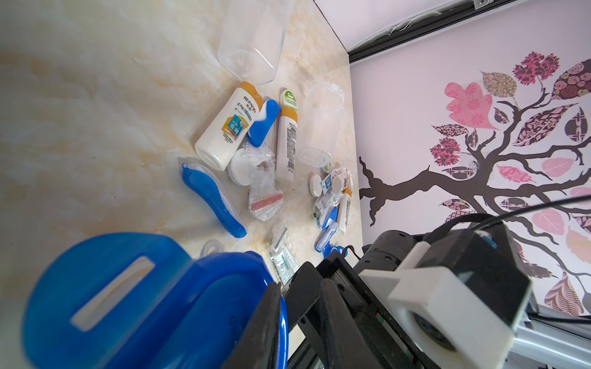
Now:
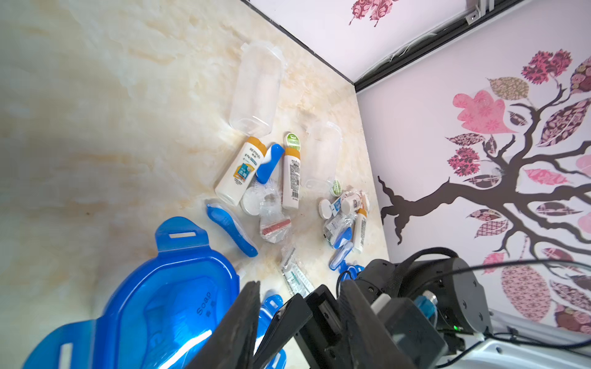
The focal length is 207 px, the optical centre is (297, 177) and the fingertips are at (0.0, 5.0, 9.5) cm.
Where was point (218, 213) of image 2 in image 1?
[198, 179]
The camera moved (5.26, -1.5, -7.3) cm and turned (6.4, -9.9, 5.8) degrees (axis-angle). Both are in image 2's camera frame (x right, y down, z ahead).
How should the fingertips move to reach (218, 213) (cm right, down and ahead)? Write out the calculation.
Match in image 1: (198, 179)
Lens distortion: small
With the camera's turn undone = (198, 179) rotated by (-6.4, 9.9, -5.8) degrees = (240, 209)
Shift in x = 240 − 218 = 22 px
Pixels from centre = 240 − 297 = -57 px
Depth = (focal length × move right − pixels from centre × move ahead) / shift = (207 × 5.26 − (-57) × (-7.3)) / 22 = (1088.82 − 416.1) / 22 = 672.72 / 22 = 30.6 cm
Right of the camera ≈ -11.8 cm
Down from the camera ≈ 5.1 cm
From the fingertips = (right, down, depth) − fingertips = (-11.8, 5.1, 30.6) − (0.0, 5.0, 9.5) = (-11.8, 0.1, 21.1) cm
Between the fingers? no
